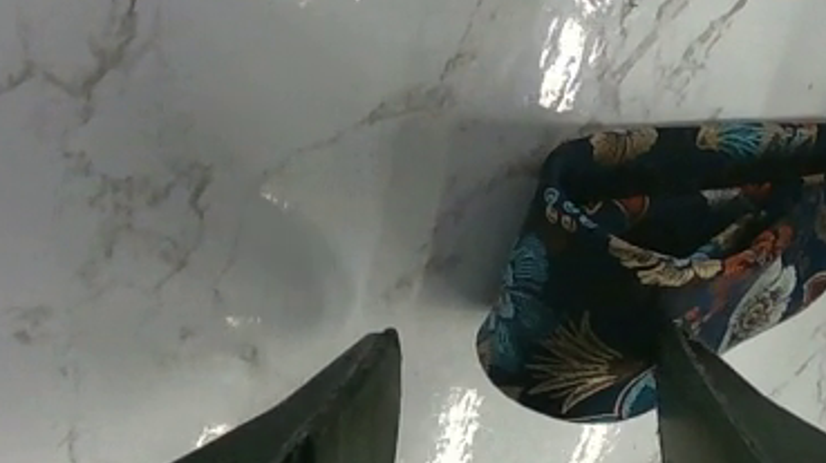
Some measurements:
Would moving the gripper 2cm in its pointing direction leave it still before the flowered fabric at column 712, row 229? Answer yes or no. Answer: Yes.
The flowered fabric, left of the hand or right of it? Answer: right
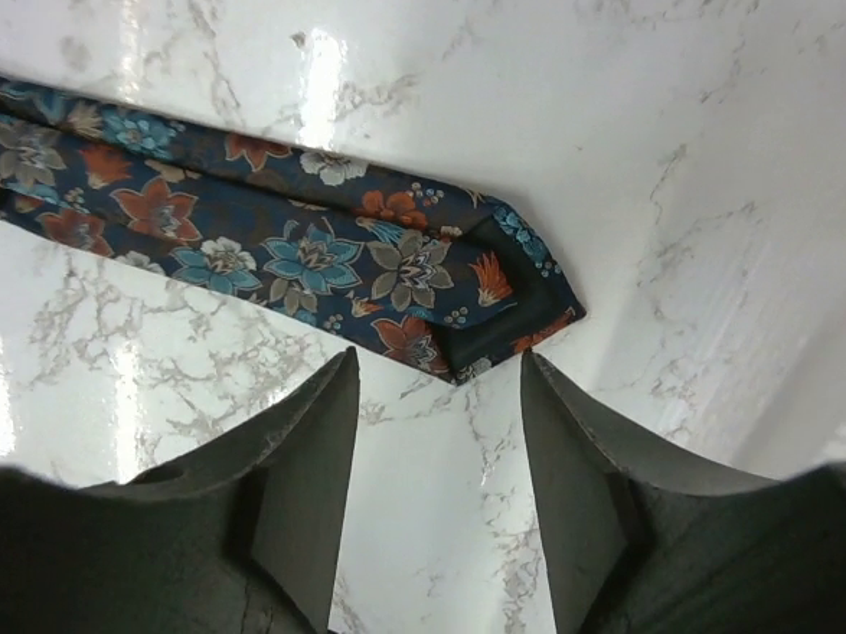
Would moving the gripper 10cm in its pointing direction leave it still before the fabric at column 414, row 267? Answer yes or no. Answer: No.
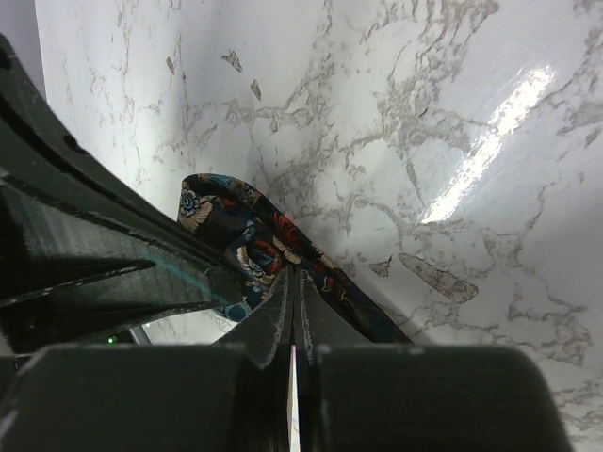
Would moving the gripper 0.95cm in its pointing direction leave it still before the fabric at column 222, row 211? Answer yes or no. Answer: Yes.
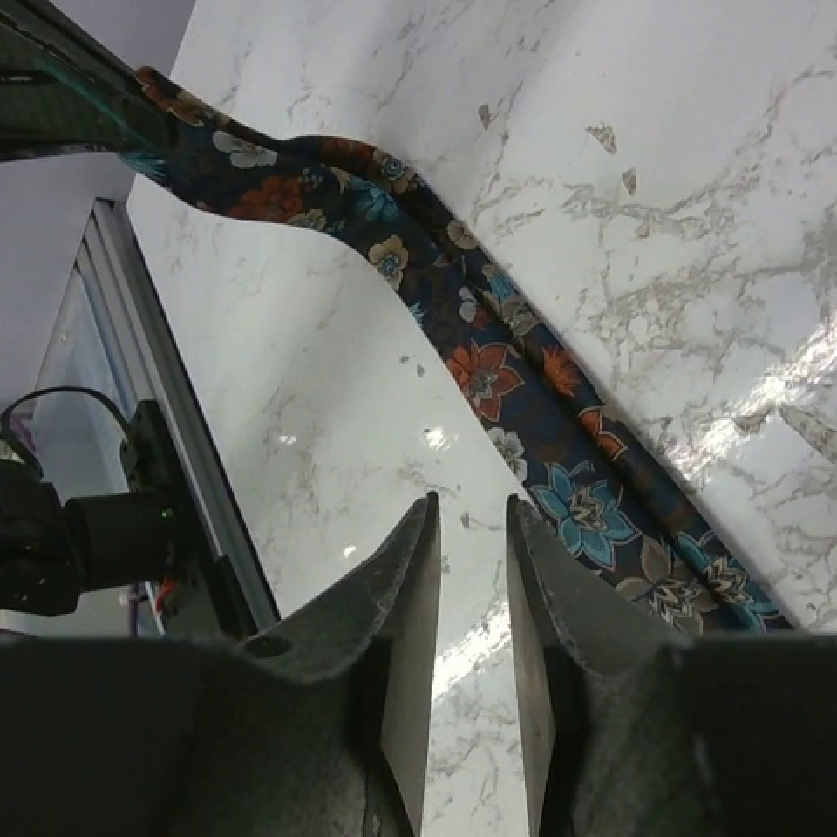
Would moving the gripper 6cm in its pointing direction leave it still before the fabric at column 611, row 501? Answer yes or no. Answer: No.
